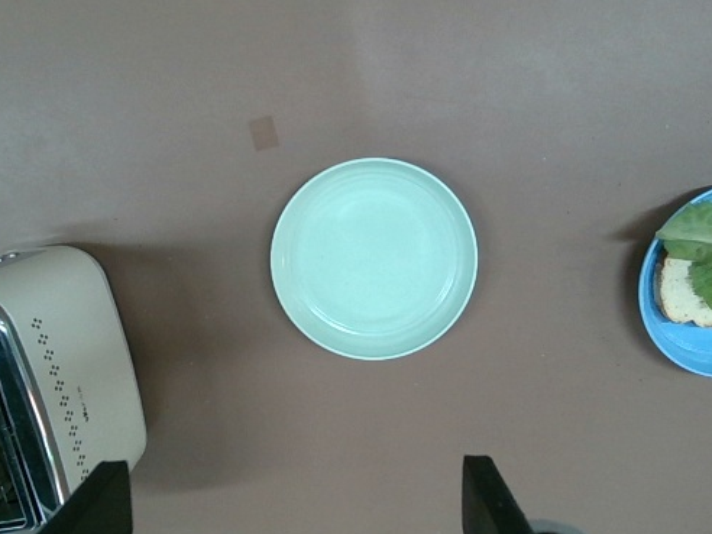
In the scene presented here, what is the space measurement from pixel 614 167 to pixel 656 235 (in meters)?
0.076

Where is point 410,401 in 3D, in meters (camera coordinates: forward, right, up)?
(0.601, 0.057, -0.143)

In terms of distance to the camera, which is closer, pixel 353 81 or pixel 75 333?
pixel 75 333

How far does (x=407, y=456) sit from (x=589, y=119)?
15.49 inches

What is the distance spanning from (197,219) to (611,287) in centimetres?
42.4

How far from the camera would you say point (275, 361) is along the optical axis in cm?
58.9

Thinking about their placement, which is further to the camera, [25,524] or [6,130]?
[6,130]

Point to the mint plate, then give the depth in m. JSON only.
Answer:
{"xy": [374, 259], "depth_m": 0.559}

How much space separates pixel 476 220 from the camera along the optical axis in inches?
22.05

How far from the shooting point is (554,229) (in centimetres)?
56.3

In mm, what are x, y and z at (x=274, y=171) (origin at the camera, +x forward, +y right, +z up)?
(546, -80, 94)

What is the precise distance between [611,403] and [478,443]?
14.7 centimetres

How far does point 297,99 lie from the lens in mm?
531

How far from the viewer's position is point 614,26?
523mm

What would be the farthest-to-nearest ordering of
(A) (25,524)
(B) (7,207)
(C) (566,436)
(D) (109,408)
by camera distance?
(C) (566,436) > (B) (7,207) > (D) (109,408) > (A) (25,524)

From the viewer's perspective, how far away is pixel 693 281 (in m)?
0.554

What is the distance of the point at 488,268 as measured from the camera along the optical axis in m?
0.571

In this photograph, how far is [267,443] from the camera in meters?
0.609
